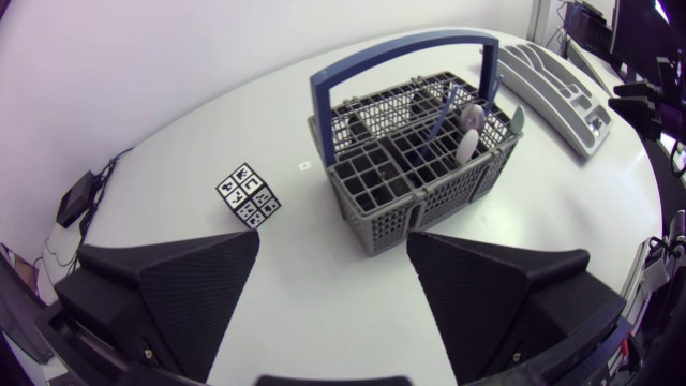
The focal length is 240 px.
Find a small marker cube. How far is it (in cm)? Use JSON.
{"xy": [243, 191], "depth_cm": 30.8}
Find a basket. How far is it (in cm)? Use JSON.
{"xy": [401, 182], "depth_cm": 20.8}
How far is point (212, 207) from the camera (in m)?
0.377
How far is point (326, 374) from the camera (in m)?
0.208
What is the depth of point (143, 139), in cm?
58.5
